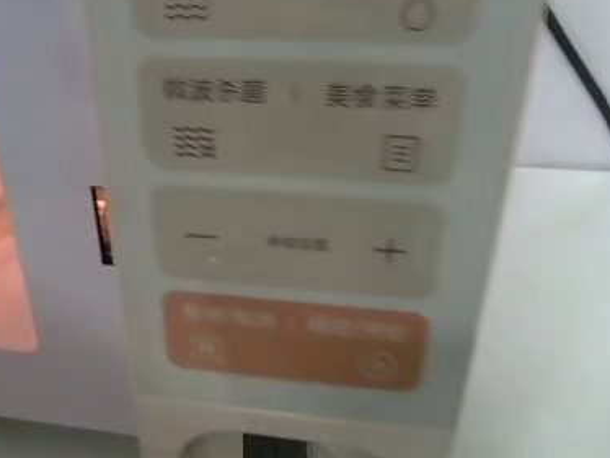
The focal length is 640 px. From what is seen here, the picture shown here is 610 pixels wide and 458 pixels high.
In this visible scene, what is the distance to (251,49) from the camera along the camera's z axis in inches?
4.47

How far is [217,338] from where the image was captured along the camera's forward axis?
0.15 metres

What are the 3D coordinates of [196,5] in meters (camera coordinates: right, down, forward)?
(-0.019, -0.039, 0.110)

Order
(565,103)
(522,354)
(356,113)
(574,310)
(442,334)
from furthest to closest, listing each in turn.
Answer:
(565,103) > (574,310) > (522,354) > (442,334) > (356,113)

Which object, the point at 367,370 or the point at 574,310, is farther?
the point at 574,310

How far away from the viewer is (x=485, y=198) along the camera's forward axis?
124mm

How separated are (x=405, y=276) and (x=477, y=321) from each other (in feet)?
0.06

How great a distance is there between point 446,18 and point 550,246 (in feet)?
0.91

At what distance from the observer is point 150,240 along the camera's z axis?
13.6 centimetres

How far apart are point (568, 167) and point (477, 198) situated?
355mm

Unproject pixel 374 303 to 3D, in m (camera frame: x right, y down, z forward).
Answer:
(0.014, 0.016, 0.139)

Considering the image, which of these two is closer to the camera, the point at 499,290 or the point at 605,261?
the point at 499,290

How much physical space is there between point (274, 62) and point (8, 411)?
16.3 cm

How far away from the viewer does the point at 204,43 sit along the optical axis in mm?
114

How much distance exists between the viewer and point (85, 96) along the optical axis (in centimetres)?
12.2

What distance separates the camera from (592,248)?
1.182ft

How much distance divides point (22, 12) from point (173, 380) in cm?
9.1

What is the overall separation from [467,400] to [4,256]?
0.622 feet

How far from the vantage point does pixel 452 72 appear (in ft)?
0.37

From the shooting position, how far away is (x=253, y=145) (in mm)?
123

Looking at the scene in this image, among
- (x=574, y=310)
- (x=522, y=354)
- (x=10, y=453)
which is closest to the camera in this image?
(x=10, y=453)

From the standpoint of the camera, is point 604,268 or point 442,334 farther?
point 604,268

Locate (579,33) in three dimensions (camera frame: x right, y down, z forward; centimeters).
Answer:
(16.4, -11.8, 39.8)
